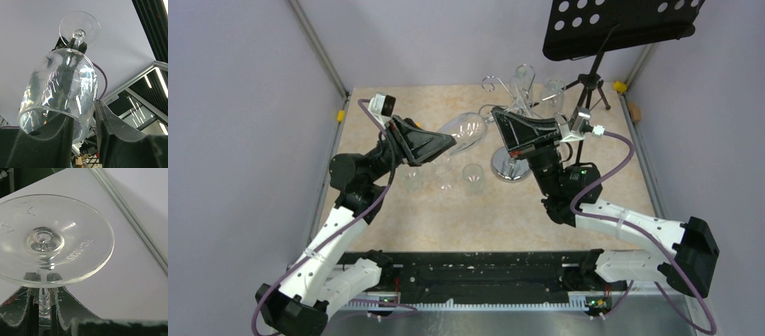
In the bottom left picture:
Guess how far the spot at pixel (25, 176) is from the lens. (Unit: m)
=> Looks like 2.108 meters.
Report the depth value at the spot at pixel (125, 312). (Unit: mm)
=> Looks like 820 millimeters.
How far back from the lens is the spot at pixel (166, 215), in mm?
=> Somewhere near 782 millimeters.
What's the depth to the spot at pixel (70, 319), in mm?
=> 70 millimeters or so.
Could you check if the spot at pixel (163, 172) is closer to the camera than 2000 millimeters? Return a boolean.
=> true
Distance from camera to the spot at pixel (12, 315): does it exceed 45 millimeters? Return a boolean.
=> true
